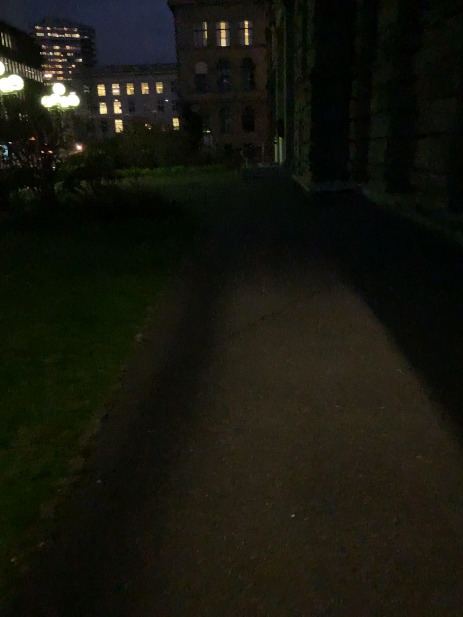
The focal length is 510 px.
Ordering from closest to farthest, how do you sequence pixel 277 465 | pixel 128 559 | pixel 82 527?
pixel 128 559, pixel 82 527, pixel 277 465

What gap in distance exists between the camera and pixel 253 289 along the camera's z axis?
4.92 meters

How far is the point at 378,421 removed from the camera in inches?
102

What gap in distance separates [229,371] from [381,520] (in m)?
1.47

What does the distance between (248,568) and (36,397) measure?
1.74m

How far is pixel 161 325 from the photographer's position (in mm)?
4086

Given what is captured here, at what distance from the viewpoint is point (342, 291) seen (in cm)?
473

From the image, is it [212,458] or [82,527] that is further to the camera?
[212,458]

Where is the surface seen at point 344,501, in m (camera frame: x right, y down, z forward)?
(0.46, 0.80, 2.05)

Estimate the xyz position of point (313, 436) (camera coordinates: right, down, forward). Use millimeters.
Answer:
(405, 656, 2492)

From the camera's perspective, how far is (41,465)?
2.36 metres

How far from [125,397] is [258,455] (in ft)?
3.18

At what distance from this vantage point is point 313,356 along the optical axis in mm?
3371

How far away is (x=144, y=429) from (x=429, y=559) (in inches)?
57.1

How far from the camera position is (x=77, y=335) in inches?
153

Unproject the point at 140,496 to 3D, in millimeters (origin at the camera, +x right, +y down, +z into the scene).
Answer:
(-379, 816, 2139)

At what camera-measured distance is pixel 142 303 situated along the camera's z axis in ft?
15.2

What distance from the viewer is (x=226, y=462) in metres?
2.33

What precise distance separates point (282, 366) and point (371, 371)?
21.6 inches

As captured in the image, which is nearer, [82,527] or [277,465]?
[82,527]

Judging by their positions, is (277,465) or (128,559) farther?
(277,465)

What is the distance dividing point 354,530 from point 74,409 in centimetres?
165

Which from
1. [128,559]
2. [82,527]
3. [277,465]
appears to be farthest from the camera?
[277,465]
